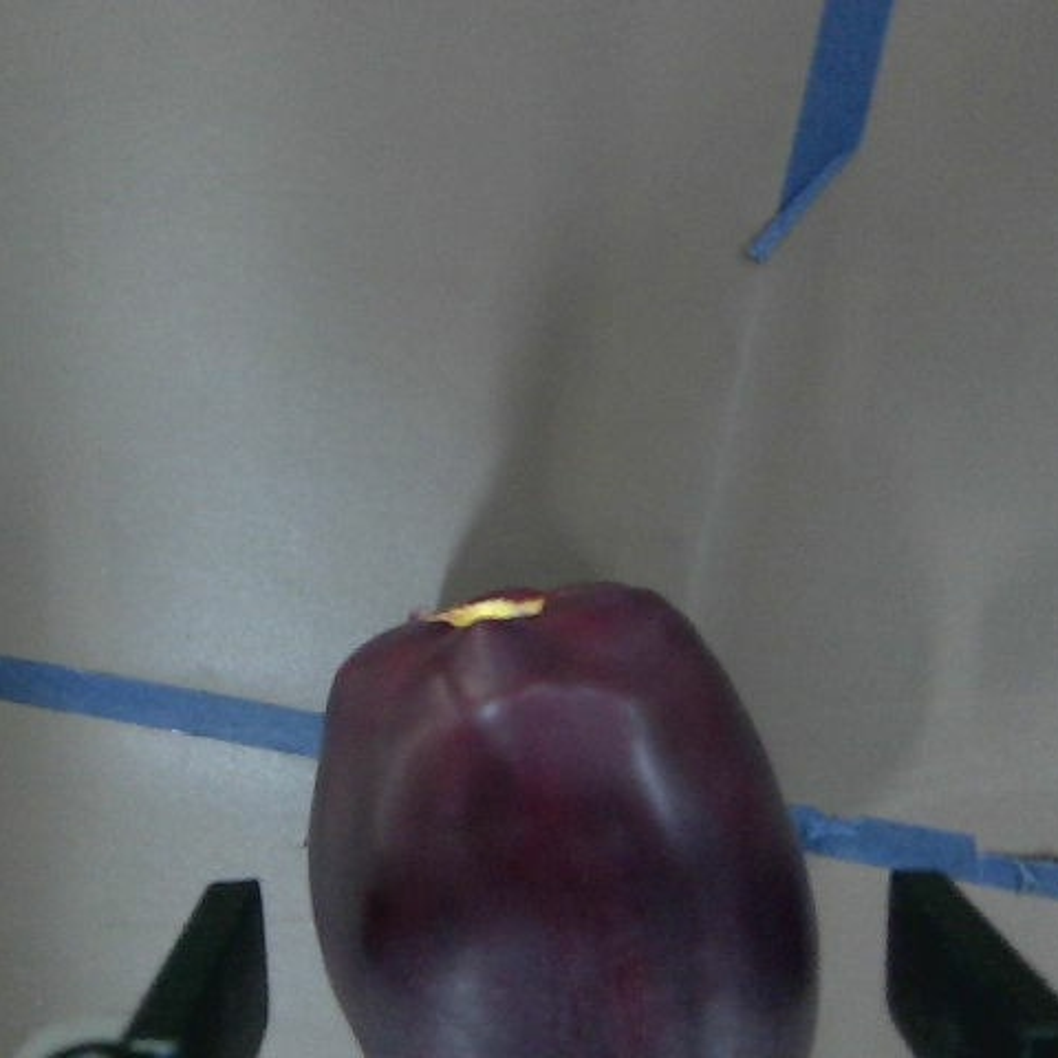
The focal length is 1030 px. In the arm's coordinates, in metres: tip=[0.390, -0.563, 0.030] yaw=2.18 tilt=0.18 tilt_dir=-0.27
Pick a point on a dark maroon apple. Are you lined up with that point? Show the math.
Dark maroon apple: pixel (556, 860)
Spot straight below the gripper: (569, 898)
Gap right in the image ≈ 0.001 m
Gap up in the image ≈ 0.025 m
Image right, in the arm's axes = (cos(yaw), sin(yaw)) = (cos(2.18), sin(2.18)) = (-0.572, 0.820)
Image up, in the arm's axes = (-sin(yaw), cos(yaw)) = (-0.820, -0.572)
Move = gap right × image right + gap up × image up = 0.001 × (-0.572, 0.820) + 0.025 × (-0.820, -0.572) = (-0.021, -0.013) m
Target = tip + move = (0.390, -0.563) + (-0.021, -0.013) = (0.369, -0.576) m
Distance to move = √((-0.021)² + (-0.013)²) = 0.025 m
Lined up (within 0.02 m)? 0.025 ≥ 0.02, so no
